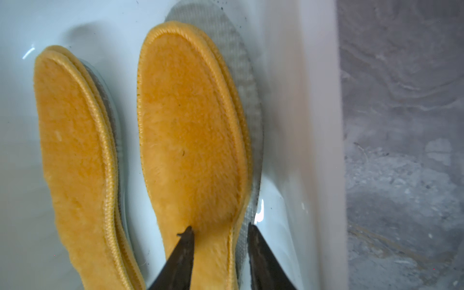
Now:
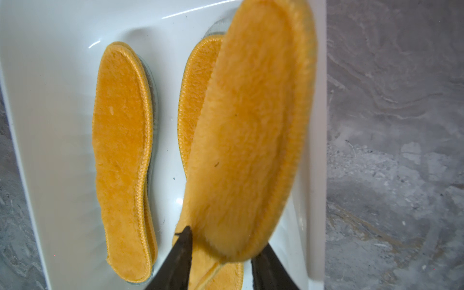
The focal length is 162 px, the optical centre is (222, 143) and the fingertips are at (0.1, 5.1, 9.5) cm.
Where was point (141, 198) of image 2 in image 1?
[114, 236]
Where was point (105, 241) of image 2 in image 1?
[82, 285]
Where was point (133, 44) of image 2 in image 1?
[78, 47]
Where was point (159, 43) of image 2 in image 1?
[110, 42]
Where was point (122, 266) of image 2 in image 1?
out of view
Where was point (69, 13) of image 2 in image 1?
out of view
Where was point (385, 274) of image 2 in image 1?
out of view
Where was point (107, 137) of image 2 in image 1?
[59, 169]
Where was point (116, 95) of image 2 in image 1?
[60, 116]
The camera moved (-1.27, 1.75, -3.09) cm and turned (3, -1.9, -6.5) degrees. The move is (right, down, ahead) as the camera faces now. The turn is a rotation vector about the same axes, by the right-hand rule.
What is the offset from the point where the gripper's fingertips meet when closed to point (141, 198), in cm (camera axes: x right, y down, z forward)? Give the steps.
Match in image 1: (114, 236)
Lens distortion: small
Without the rotation = (114, 236) rotated by (-3, 1.9, 6.5) degrees = (108, 233)
Shift in y = 233 - 198 = 35 px
Pixels from centre = 233 - 143 = 90 px
Depth = (focal length × move down - pixels from centre × move ahead) / shift = (162 × 1.75 - 90 × (-3.09)) / 35 = (283.5 - (-278.1)) / 35 = 561.6 / 35 = 16.0 cm
Right of the camera ≈ -8.0 cm
Down from the camera ≈ 5.1 cm
Offset = (right, down, depth) - fingertips = (-8.0, 5.1, 16.0) - (0.1, 5.1, 9.5) = (-8.1, 0.0, 6.5) cm
Would closing now pinch that exact spot? no
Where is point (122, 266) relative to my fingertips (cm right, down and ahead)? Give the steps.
Match in image 1: out of view, so can't triangulate
Estimated depth ≈ 19.3 cm
Right of the camera ≈ -11.9 cm
Down from the camera ≈ 13.7 cm
Offset = (right, down, depth) - fingertips = (-11.9, 13.7, 19.3) - (0.1, 5.1, 9.5) = (-12.0, 8.6, 9.8) cm
Would closing now pinch that exact spot? no
